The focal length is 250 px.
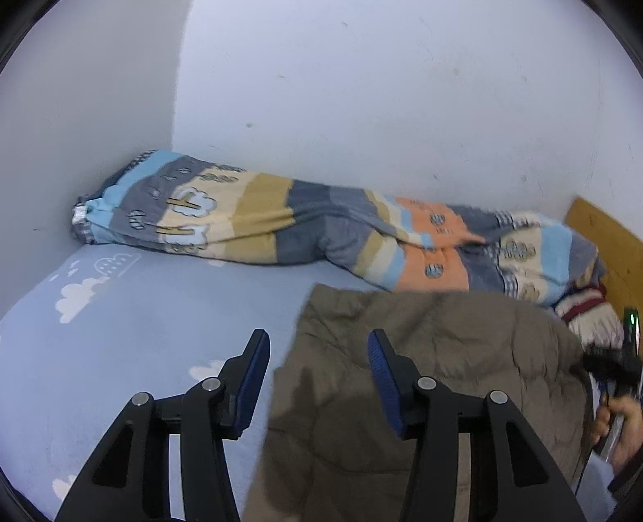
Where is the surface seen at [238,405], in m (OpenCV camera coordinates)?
(-0.026, 0.045, 0.065)

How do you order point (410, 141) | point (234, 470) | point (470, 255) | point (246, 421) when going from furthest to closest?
point (410, 141) > point (470, 255) > point (234, 470) > point (246, 421)

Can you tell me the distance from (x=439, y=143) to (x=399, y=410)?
3.241 ft

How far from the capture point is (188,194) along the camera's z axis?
0.54 meters

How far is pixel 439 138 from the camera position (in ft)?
2.61

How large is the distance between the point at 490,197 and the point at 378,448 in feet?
3.46

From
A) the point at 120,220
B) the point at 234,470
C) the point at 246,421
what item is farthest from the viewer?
the point at 120,220

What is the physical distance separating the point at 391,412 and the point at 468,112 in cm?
104.8

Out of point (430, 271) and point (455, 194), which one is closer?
point (430, 271)

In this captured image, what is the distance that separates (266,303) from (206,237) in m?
0.20

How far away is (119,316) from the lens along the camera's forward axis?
1.103 feet

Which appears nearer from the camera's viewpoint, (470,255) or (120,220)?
(120,220)

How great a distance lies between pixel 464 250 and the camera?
58.0cm

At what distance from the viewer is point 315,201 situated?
0.54m

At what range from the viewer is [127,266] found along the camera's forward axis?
1.483 feet

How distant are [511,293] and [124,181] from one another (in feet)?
3.58

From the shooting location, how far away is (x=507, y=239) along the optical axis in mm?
589

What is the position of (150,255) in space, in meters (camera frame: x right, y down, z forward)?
(-0.410, -0.018, 0.503)

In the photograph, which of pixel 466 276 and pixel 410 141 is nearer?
pixel 466 276

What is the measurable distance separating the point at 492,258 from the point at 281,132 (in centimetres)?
82.7

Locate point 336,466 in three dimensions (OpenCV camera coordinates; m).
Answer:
(0.016, 0.218, 0.200)

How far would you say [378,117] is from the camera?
2.580ft

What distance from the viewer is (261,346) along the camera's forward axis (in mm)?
99
